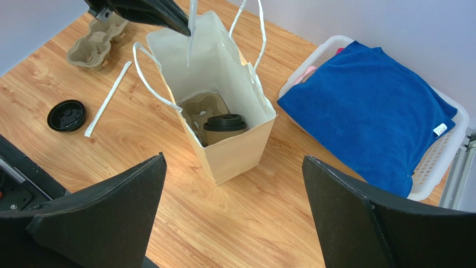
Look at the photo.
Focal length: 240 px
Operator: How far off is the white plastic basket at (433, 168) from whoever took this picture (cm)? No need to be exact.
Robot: 47 cm
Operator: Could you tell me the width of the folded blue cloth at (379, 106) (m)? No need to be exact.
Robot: 0.32 m
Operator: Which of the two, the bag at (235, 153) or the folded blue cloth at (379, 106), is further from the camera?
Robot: The folded blue cloth
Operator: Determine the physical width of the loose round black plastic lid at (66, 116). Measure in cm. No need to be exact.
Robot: 9 cm
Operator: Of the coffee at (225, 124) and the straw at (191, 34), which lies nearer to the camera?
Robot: The straw
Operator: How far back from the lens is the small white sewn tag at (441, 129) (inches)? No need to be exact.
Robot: 20 in
